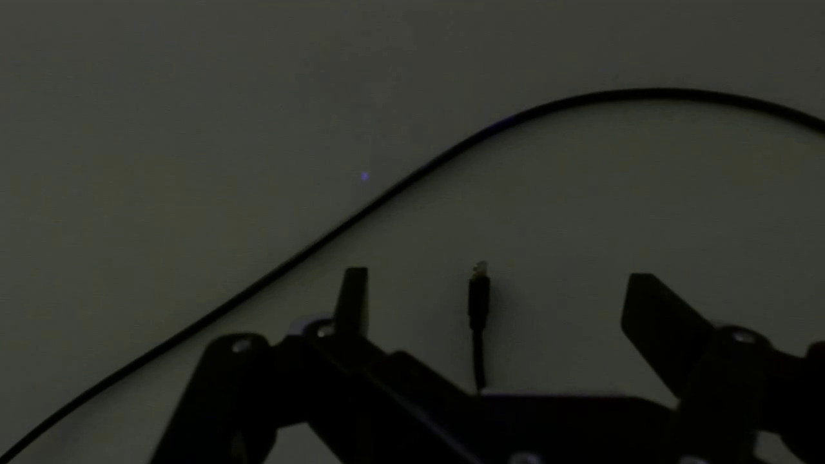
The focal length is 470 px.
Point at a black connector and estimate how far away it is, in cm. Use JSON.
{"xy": [479, 281], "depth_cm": 18.2}
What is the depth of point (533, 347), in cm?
19.2
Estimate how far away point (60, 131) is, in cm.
18.3
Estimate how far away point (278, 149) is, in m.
0.183
